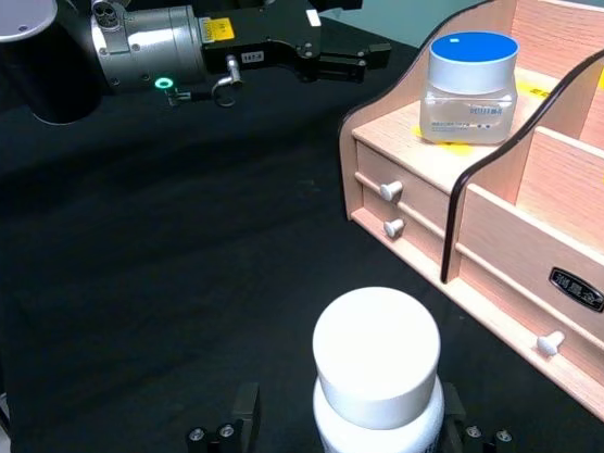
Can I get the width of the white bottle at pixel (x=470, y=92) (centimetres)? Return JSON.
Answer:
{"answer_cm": 5.5}
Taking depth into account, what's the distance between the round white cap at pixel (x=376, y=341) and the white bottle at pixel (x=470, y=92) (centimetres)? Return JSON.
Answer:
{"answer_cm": 20.4}
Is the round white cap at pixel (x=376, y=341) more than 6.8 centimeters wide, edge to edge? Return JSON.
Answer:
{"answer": false}
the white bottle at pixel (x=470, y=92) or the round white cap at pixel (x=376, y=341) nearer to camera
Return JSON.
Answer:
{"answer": "round white cap"}
